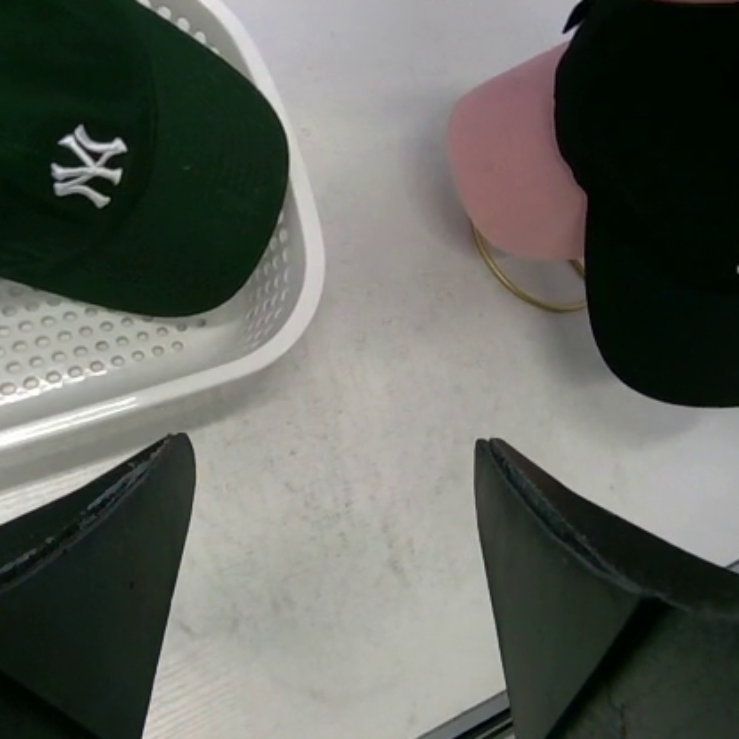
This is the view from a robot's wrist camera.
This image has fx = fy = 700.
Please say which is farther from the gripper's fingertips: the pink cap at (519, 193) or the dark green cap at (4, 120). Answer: the pink cap
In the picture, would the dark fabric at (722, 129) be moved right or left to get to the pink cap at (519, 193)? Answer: left
